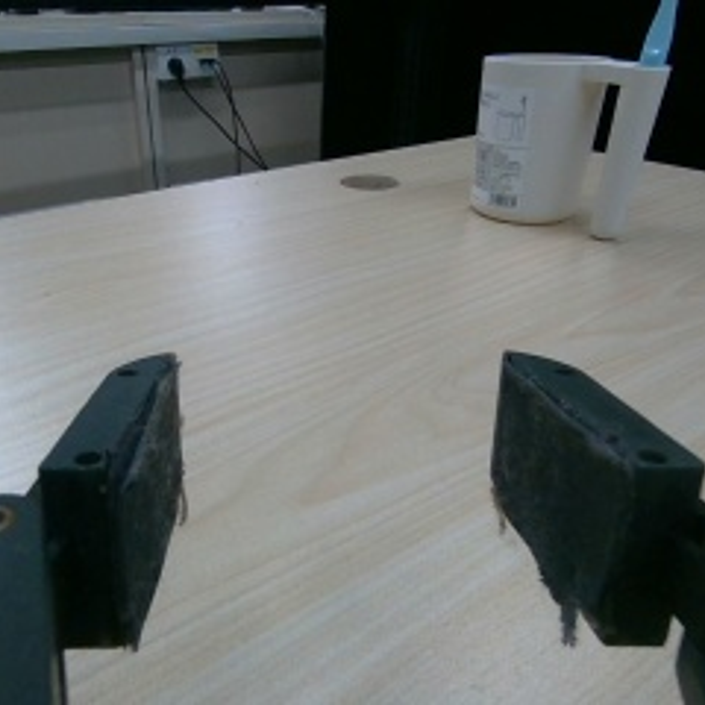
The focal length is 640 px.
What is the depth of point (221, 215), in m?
0.435
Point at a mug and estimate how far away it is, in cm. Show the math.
Position in the image: (536, 136)
Edge pixels: (550, 222), (577, 57)
Size in the image = sqrt((577 - 550)**2 + (222 - 57)**2) = 167 px
True size ~ 9.8 cm
Distance = focal length * true size / size in the image = 640 * 9.8 / 167 = 37.6 cm
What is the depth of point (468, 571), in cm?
16.7
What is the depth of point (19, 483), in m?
0.196
